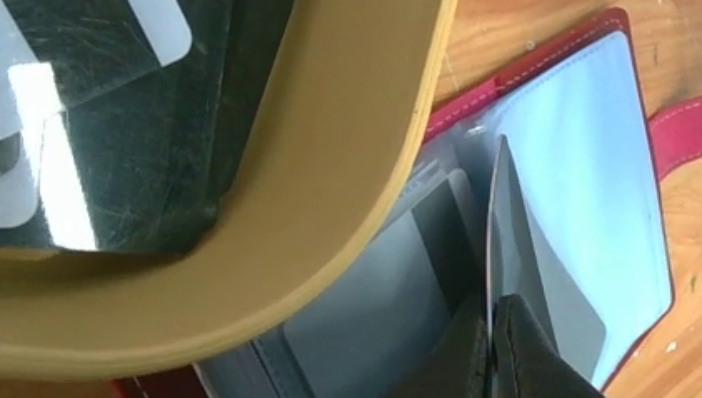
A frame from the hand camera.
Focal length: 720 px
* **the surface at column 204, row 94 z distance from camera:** 105 millimetres.
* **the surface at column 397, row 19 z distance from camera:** 104 millimetres.
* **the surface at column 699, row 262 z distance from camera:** 249 millimetres.
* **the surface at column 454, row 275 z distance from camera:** 141 millimetres.
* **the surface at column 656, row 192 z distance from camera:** 200 millimetres.
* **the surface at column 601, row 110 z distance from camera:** 177 millimetres.
